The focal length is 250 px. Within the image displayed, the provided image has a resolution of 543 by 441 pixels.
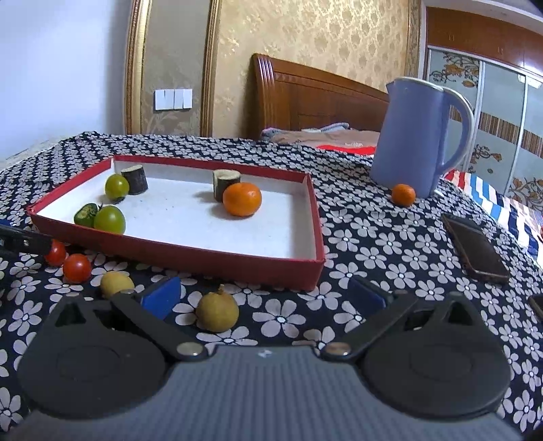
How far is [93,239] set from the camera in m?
0.196

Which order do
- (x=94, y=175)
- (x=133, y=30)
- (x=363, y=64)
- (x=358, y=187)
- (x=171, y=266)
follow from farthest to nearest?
(x=363, y=64) → (x=133, y=30) → (x=358, y=187) → (x=94, y=175) → (x=171, y=266)

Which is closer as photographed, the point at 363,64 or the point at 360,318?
the point at 360,318

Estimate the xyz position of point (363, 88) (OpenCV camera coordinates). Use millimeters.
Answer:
(788, -1005, 1712)

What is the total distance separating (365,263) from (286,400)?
0.222 meters

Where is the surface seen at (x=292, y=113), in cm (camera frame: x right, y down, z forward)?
(15.7, -56.7, 131.9)

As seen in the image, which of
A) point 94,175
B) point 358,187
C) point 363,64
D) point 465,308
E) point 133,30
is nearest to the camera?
point 465,308

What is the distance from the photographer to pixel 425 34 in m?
2.192

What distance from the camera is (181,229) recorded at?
0.853ft

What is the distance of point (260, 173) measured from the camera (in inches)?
13.88

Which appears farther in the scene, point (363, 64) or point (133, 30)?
point (363, 64)

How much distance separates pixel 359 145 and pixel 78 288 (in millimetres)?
1439

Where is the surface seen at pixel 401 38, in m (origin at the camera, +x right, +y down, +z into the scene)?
(1.420, -1.826, 1.849)

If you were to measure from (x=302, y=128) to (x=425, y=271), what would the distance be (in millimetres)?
1286

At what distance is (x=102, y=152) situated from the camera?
1.680 ft

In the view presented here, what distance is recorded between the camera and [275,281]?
0.198 meters

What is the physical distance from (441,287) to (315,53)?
5.324ft

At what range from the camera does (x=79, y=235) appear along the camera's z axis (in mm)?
197

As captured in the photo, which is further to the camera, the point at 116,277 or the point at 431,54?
the point at 431,54

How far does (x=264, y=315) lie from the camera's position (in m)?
0.174

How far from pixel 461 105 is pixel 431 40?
134.24 inches

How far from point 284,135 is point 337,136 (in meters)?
0.374

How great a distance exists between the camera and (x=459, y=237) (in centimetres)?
28.4
